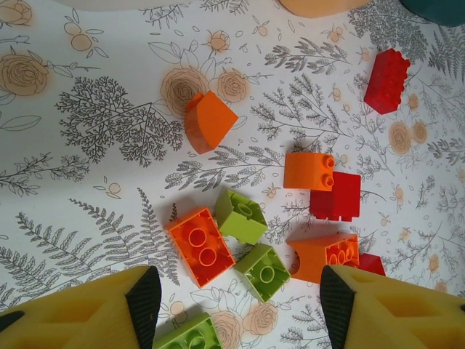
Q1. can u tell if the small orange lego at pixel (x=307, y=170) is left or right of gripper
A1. Measured against the claw, the small orange lego at pixel (x=307, y=170) lies right.

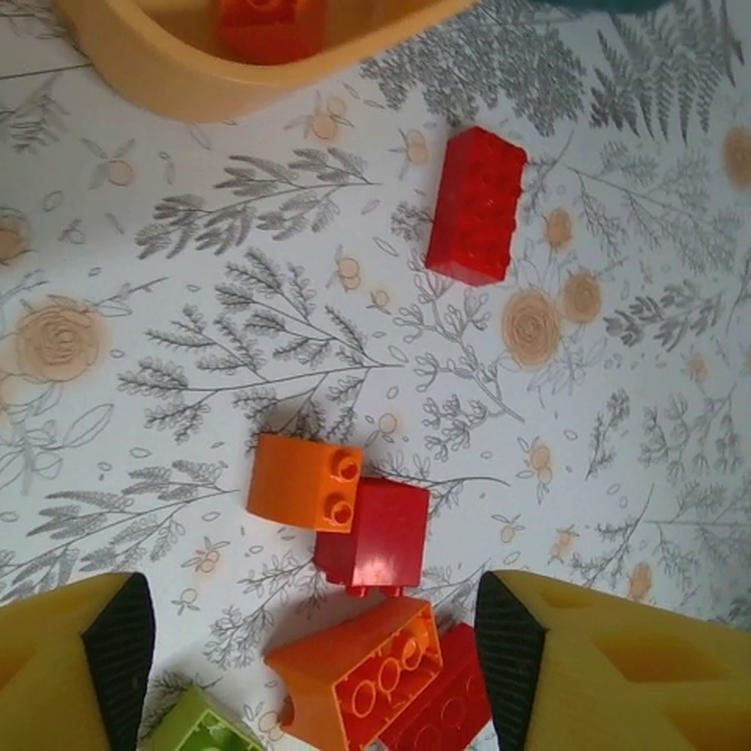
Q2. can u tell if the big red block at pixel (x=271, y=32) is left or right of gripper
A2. Measured against the claw, the big red block at pixel (x=271, y=32) lies left.

